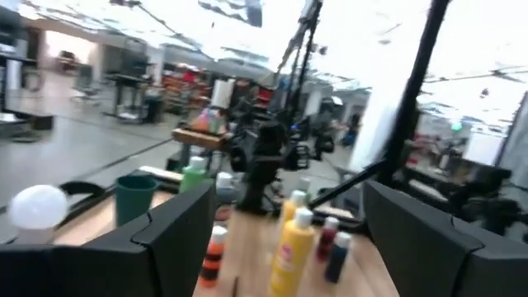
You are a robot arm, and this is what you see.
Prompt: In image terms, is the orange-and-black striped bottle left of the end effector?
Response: yes

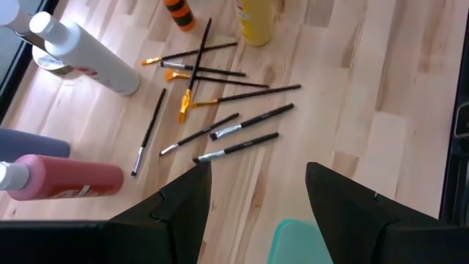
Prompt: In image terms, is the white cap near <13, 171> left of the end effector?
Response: yes

